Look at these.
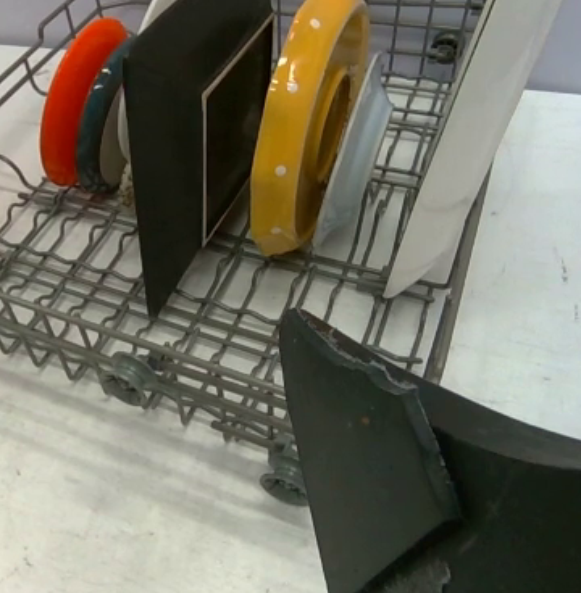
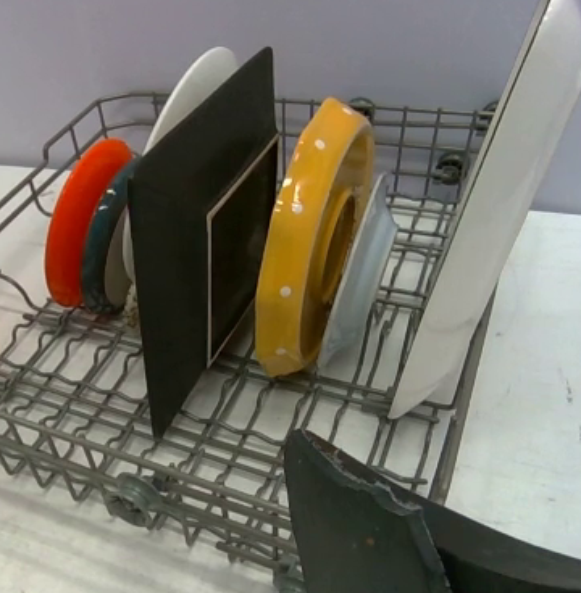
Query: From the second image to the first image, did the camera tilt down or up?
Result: down
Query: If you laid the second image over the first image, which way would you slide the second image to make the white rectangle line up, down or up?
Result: up
